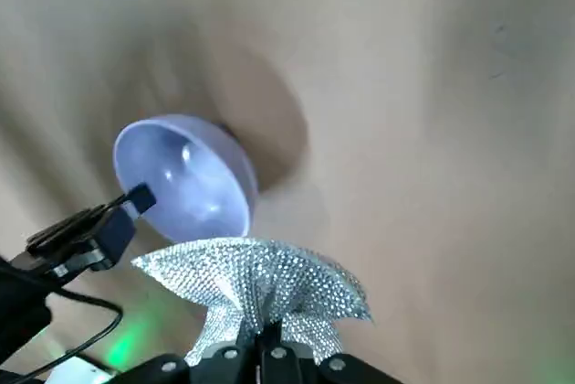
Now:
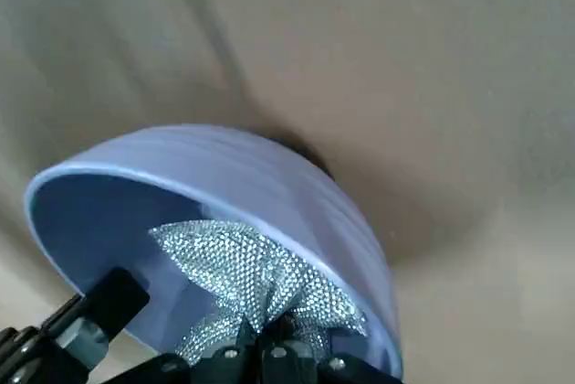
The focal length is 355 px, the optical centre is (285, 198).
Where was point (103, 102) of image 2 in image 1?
[133, 105]
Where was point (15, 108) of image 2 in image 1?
[82, 104]
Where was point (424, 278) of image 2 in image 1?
[280, 195]
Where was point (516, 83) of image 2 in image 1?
[289, 107]
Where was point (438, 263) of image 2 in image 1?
[283, 186]
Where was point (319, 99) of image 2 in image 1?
[228, 109]
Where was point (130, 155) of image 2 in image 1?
[156, 122]
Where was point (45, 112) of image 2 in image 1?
[99, 107]
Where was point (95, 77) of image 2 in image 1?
[132, 93]
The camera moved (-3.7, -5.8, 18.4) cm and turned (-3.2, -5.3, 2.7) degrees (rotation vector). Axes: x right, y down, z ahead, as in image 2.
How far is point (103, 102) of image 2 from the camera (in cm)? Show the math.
In image 1: (133, 105)
Lens distortion: small
With the camera's turn undone = (133, 105) rotated by (3.2, 5.3, -2.7) degrees = (164, 94)
Shift in x = 164 - 103 = 61 px
Pixels from centre = 164 - 285 = -121 px
Depth = (focal length * move right - pixels from centre * move ahead) / shift = (355 * (-3.7) - (-121) * 18.4) / 61 = (-1313.5 - (-2226.4)) / 61 = 912.9 / 61 = 15.0 cm
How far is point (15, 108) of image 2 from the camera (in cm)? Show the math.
In image 1: (82, 104)
Lens distortion: small
With the camera's turn undone = (82, 104) rotated by (3.2, 5.3, -2.7) degrees = (116, 96)
Shift in x = 116 - 15 = 101 px
Pixels from centre = 116 - 285 = -169 px
Depth = (focal length * move right - pixels from centre * move ahead) / shift = (355 * (-3.7) - (-169) * 18.4) / 101 = (-1313.5 - (-3109.6)) / 101 = 1796.1 / 101 = 17.8 cm
